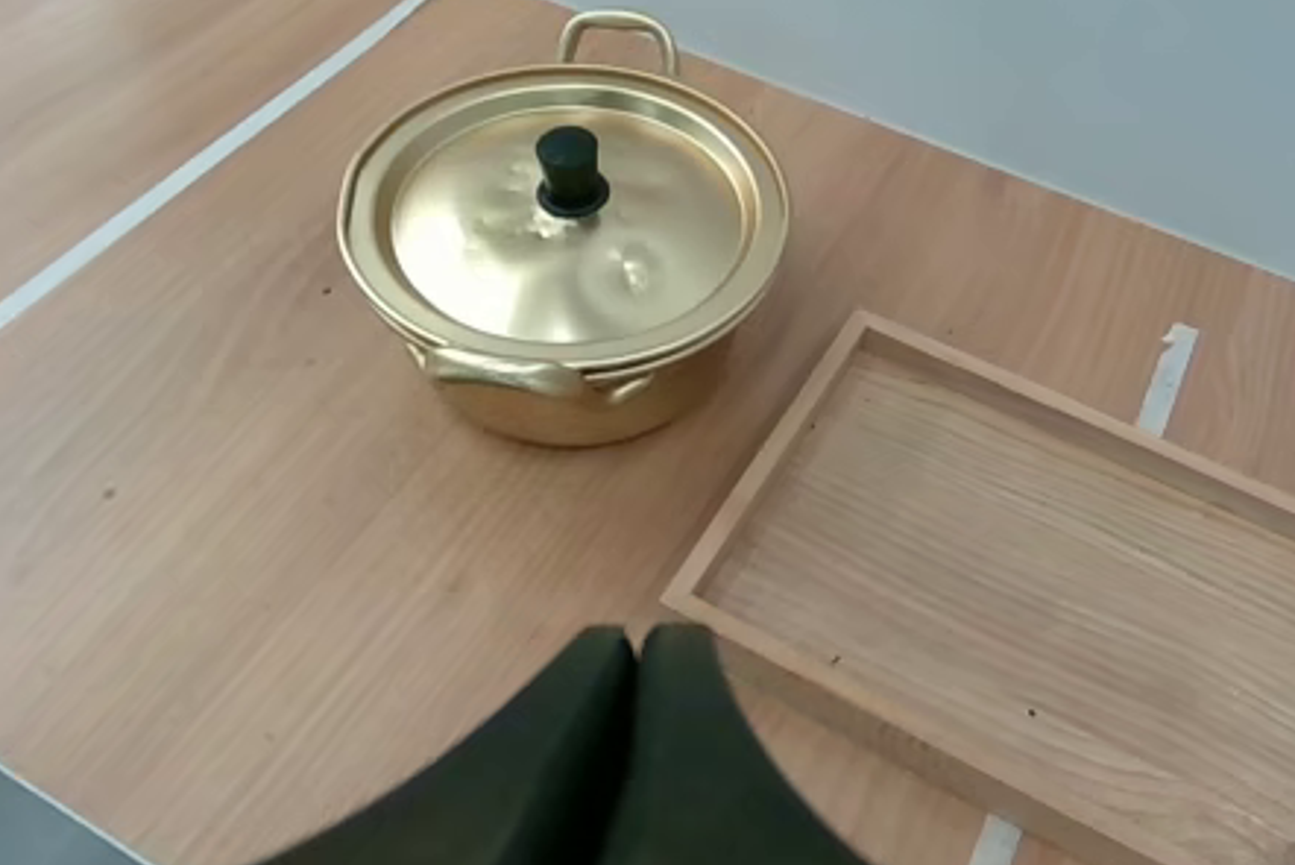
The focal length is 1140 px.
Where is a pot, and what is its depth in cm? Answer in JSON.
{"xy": [561, 241], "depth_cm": 41.8}
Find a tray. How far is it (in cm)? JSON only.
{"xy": [1091, 623], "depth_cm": 40.8}
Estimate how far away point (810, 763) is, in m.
0.375
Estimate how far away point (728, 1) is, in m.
0.587
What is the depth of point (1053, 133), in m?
0.552
